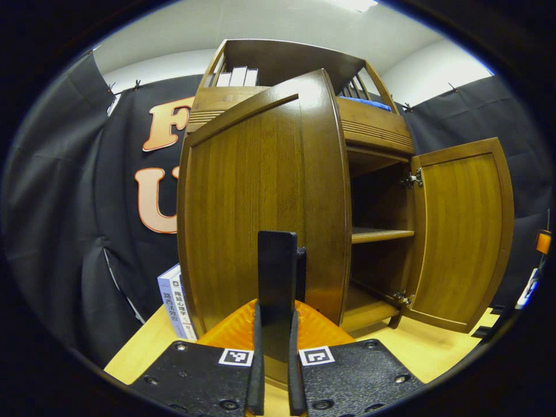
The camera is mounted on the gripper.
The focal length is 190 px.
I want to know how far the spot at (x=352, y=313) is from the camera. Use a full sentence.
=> The spot at (x=352, y=313) lies at roughly 43.9 centimeters from the camera.
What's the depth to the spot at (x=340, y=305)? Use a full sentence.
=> The distance from the camera to the spot at (x=340, y=305) comes out to 11.9 centimeters.
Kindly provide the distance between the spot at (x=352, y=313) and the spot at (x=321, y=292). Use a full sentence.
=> The distance separating the spot at (x=352, y=313) and the spot at (x=321, y=292) is roughly 45.8 centimeters.
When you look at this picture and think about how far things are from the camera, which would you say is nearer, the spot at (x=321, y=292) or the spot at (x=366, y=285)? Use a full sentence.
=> In this photo, of the spot at (x=321, y=292) and the spot at (x=366, y=285), the one closer to the camera is the spot at (x=321, y=292).
